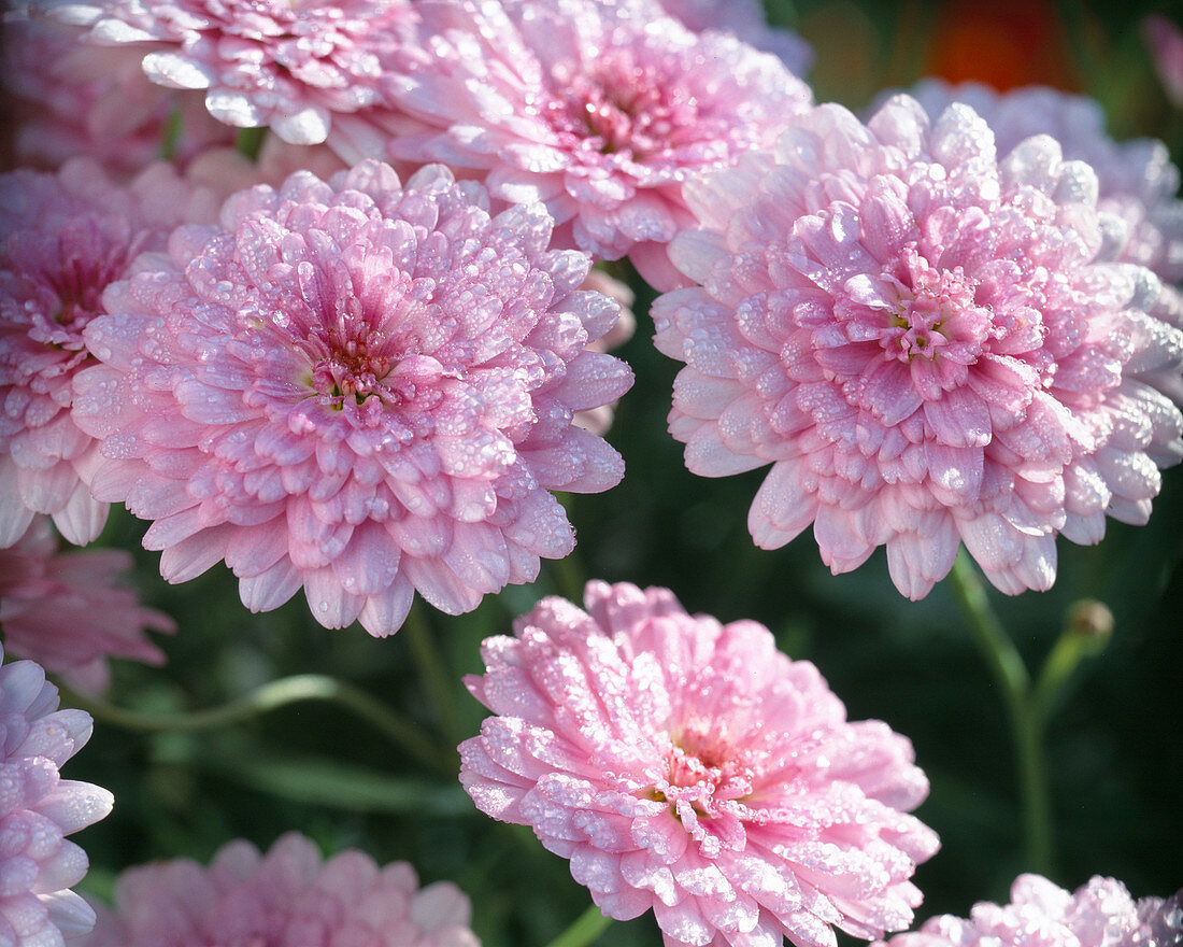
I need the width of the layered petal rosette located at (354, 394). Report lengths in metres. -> 0.048
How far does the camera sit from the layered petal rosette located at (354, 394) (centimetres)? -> 15.0
